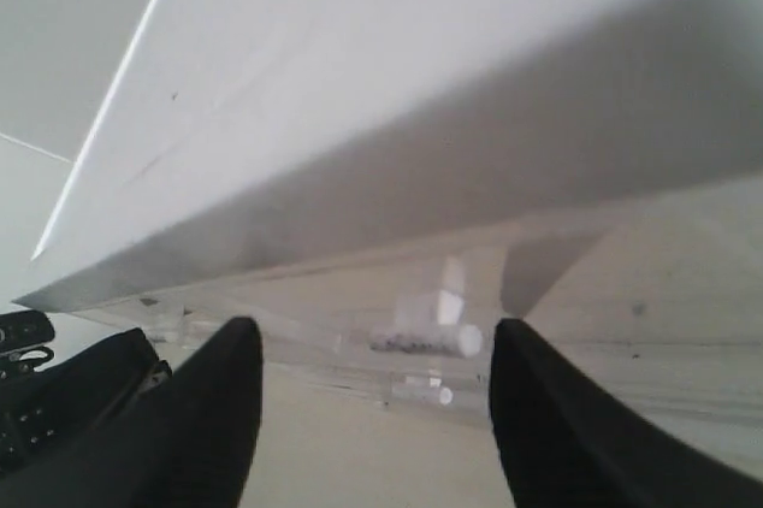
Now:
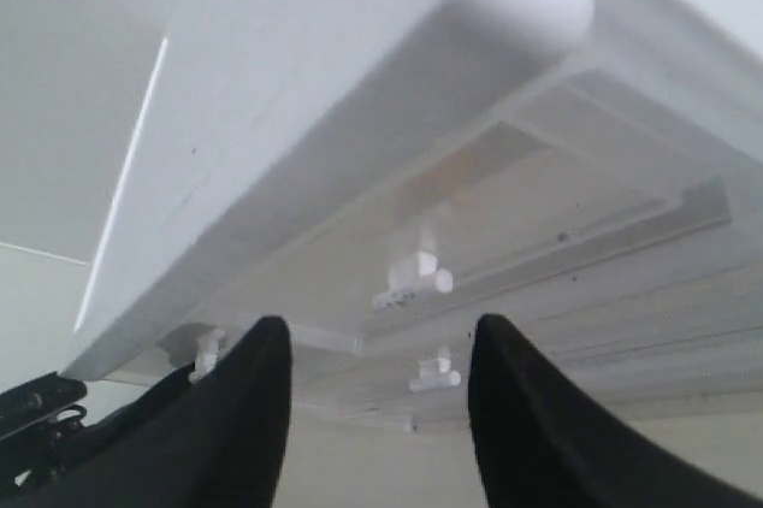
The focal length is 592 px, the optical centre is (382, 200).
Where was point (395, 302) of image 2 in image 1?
[398, 345]
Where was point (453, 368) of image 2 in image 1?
[444, 385]
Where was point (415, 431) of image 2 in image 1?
[386, 407]
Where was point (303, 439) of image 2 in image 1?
[274, 386]
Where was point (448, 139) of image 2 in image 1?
[545, 214]
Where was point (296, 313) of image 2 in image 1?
[276, 311]
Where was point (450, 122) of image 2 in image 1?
[563, 198]
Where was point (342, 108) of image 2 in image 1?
[378, 145]
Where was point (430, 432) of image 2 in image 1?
[405, 414]
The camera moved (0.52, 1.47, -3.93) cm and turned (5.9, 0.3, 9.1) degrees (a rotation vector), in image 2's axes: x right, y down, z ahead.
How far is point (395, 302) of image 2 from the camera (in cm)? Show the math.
Same point in image 1: (398, 345)
Lens distortion: small
With the camera's turn undone = (398, 345) rotated by (-5.9, -0.3, -9.1) degrees = (424, 407)
Disparity in y = 407 - 302 = 105 px
Pixels from centre = 407 - 200 = 207 px
Depth = (focal length * move down - pixels from centre * move ahead) / disparity = (592 * 1.47 - 207 * (-3.93)) / 105 = (870.24 - (-813.51)) / 105 = 1683.75 / 105 = 16.0 cm
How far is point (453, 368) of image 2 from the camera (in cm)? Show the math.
Same point in image 1: (444, 385)
Lens distortion: small
With the camera's turn undone = (444, 385) rotated by (-5.9, -0.3, -9.1) degrees = (478, 441)
Disparity in y = 441 - 368 = 73 px
Pixels from centre = 441 - 200 = 241 px
Depth = (focal length * move down - pixels from centre * move ahead) / disparity = (592 * 1.47 - 241 * (-3.93)) / 73 = (870.24 - (-947.13)) / 73 = 1817.37 / 73 = 24.9 cm
